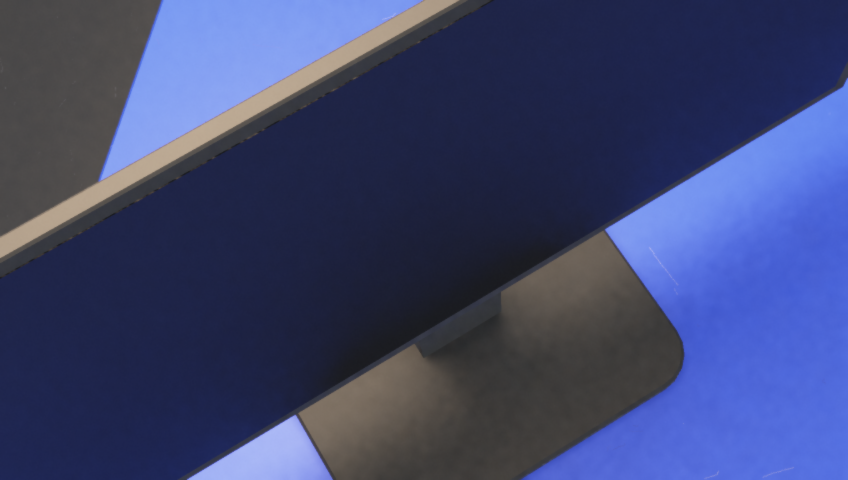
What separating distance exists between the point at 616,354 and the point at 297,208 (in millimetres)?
339

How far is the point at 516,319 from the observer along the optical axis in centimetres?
77.6

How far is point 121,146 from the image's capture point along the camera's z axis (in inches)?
33.31

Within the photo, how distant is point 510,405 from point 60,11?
1.945 ft

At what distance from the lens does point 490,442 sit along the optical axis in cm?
75.1

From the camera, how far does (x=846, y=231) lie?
0.79 metres

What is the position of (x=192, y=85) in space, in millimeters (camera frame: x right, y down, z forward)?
(-154, -103, 859)

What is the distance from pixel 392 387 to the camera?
76.6 centimetres

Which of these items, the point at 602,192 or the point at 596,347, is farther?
the point at 596,347

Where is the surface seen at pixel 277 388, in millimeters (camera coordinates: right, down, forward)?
(-72, 73, 637)

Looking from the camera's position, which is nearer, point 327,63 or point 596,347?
point 327,63

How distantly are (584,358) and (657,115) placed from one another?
20.5 cm

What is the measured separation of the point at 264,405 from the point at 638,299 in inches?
9.82

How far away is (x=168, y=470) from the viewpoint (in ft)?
2.14

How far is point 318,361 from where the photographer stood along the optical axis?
637 mm

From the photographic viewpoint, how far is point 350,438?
757mm

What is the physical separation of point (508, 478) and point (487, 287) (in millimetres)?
126

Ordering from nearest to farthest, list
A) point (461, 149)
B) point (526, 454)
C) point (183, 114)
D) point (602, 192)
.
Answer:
point (461, 149)
point (602, 192)
point (526, 454)
point (183, 114)

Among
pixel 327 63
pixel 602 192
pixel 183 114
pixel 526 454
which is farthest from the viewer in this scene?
pixel 183 114

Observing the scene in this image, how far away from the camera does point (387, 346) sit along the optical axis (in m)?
0.68

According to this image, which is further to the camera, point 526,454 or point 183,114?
point 183,114

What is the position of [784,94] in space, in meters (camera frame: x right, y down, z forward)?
(0.192, -0.078, 0.687)
